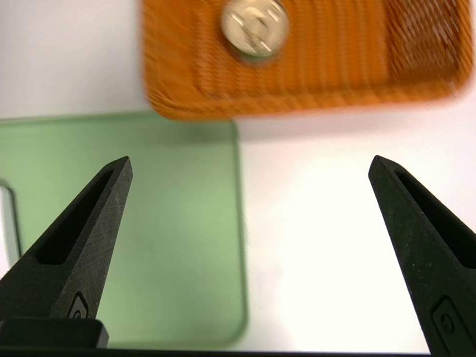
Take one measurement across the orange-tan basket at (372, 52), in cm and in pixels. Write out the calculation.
True span ~ 29.5 cm
Opposite edges: (144, 59), (473, 59)
Apparent span = 473 - 144 = 329 px
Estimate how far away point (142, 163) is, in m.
0.38
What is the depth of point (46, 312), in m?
0.06
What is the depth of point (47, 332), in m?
0.06
